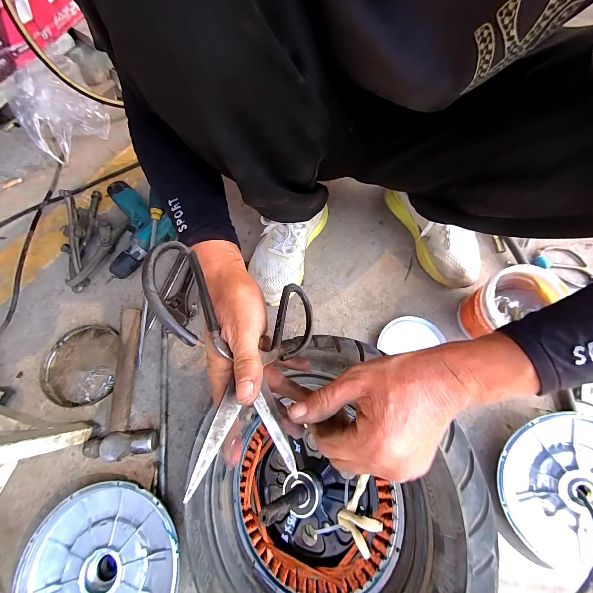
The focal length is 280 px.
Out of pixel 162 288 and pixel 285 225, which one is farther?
pixel 162 288

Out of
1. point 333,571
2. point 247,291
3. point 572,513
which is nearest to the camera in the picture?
point 247,291

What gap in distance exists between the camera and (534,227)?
30.7 cm

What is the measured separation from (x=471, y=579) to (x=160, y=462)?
17.06 inches

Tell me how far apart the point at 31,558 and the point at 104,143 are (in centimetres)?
81.9

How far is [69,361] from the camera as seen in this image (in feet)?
1.689

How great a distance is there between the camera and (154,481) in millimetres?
453

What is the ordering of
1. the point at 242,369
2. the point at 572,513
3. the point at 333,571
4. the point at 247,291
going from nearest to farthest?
the point at 242,369 < the point at 247,291 < the point at 333,571 < the point at 572,513

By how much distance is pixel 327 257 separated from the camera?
0.581 metres

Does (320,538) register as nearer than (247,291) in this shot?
No

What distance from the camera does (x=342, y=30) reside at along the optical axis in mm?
194

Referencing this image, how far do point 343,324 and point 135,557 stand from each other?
0.473 metres

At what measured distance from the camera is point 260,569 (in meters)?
0.340

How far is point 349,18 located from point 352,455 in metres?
0.298

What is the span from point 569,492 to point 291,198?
0.587 m

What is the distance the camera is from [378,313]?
53.7cm

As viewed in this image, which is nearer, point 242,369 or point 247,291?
point 242,369

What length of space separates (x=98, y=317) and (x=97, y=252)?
137 millimetres

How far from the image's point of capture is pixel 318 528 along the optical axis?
13.51 inches

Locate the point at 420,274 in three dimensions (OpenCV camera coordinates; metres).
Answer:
(0.253, -0.044, 0.566)

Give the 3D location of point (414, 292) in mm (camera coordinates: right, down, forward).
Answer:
(235, -8, 553)

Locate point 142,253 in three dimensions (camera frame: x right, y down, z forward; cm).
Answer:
(-30.6, -8.6, 55.1)

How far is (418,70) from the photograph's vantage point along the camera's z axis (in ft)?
0.661
